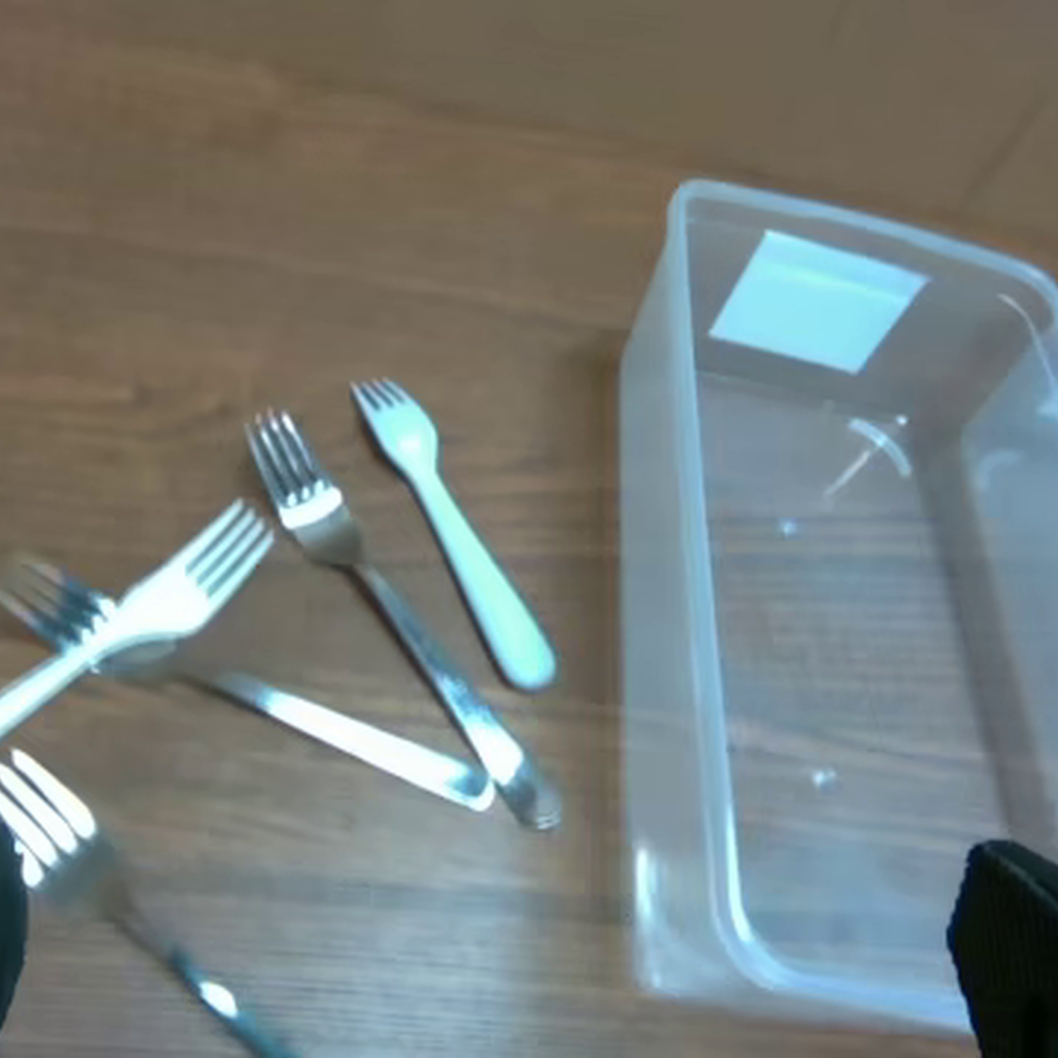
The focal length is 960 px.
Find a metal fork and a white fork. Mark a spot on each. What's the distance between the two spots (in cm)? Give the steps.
Metal fork: pixel (304, 495), depth ≈ 38.2 cm
White fork: pixel (174, 601), depth ≈ 34.9 cm
Offset across the image ≈ 5.7 cm
Depth offset = 38.2 − 34.9 = 3.3 cm
Straight-line distance = √(offset across the image² + depth offset²) = √(5.7² + 3.3²) = 6.6 cm
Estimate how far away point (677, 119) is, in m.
0.57
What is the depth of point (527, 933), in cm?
31.7
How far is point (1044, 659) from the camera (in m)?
0.41
